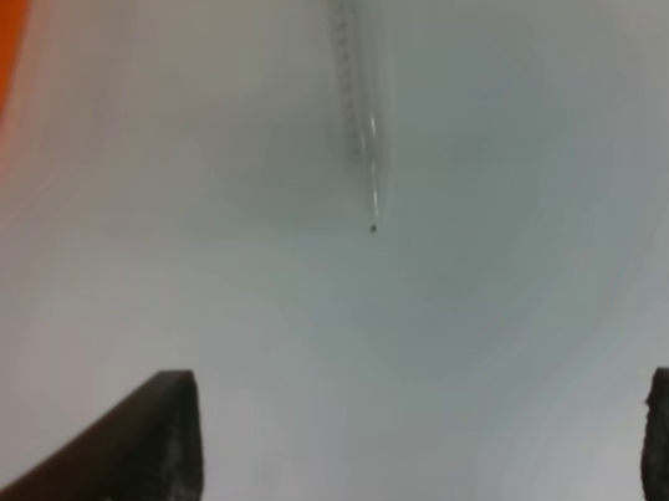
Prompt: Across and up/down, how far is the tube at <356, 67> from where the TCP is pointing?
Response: Left: 20 mm, up: 17 mm.

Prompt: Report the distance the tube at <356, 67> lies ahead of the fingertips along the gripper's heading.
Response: 222 mm.

